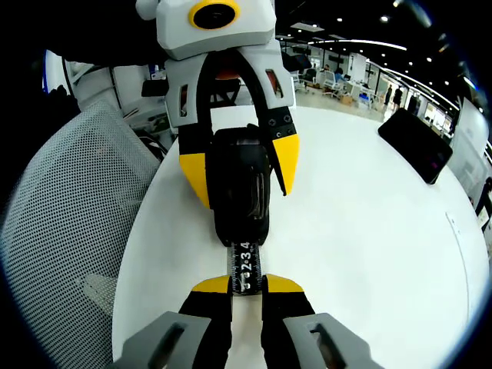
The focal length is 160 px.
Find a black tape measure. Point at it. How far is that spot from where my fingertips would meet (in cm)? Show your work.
Where the fingertips would meet: pixel (252, 269), depth ≈ 12.5 cm
Black tape measure: pixel (247, 267), depth ≈ 12.1 cm
Forward = object depth - fingertip depth = 12.1 - 12.5 = -0.4 cm
Right of the fingertips ≈ -0.4 cm
Down from the fingertips ≈ -0.5 cm
Distance = √(forward² + right² + down²) = √((-0.4)² + (-0.4)² + (-0.5)²) = 0.8 cm
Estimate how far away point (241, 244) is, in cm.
13.6
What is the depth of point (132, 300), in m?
0.104
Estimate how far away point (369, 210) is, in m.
0.166
